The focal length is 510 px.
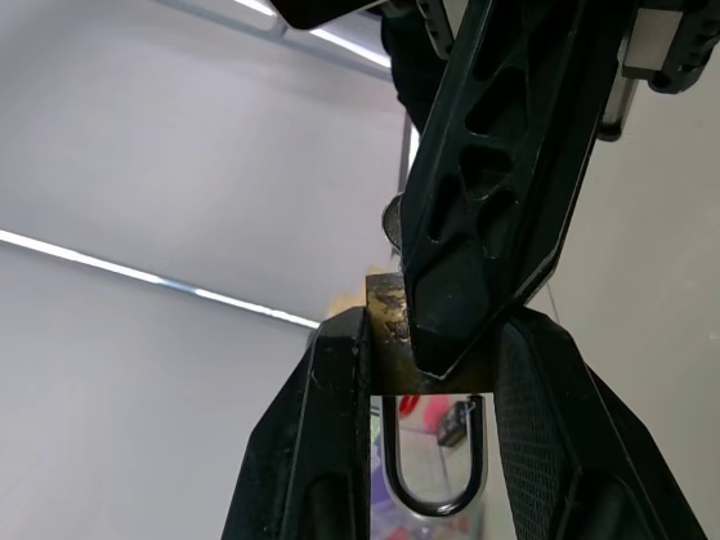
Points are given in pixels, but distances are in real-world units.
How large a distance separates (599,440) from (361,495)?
0.030m

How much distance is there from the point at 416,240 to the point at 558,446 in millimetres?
44

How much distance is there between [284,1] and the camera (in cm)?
12.9

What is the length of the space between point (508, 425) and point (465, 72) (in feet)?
0.201

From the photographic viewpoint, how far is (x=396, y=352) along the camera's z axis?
0.090m

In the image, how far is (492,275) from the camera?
0.284 ft

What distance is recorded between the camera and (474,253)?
0.290 feet

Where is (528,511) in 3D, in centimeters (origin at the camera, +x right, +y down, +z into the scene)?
(2.4, 3.4, 7.1)

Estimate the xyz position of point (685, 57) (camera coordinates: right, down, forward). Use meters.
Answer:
(0.069, -0.045, 0.104)

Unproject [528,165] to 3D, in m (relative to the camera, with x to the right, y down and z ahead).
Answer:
(0.028, -0.017, 0.083)

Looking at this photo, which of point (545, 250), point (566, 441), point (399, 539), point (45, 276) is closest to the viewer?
point (566, 441)

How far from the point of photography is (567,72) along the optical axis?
8.4 centimetres

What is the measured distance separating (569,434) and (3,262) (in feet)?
3.369

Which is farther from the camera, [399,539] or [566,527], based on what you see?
[399,539]

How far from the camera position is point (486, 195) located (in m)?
0.086

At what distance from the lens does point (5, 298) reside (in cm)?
84.5

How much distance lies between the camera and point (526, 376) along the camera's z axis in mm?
72

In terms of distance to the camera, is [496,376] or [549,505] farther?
[496,376]

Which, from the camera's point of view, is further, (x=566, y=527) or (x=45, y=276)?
(x=45, y=276)

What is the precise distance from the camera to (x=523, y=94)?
0.088 meters

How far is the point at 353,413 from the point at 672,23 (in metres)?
0.098

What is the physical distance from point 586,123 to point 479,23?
0.088ft

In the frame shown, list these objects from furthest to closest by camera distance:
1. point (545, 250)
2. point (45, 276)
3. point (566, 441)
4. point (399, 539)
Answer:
point (45, 276) → point (399, 539) → point (545, 250) → point (566, 441)
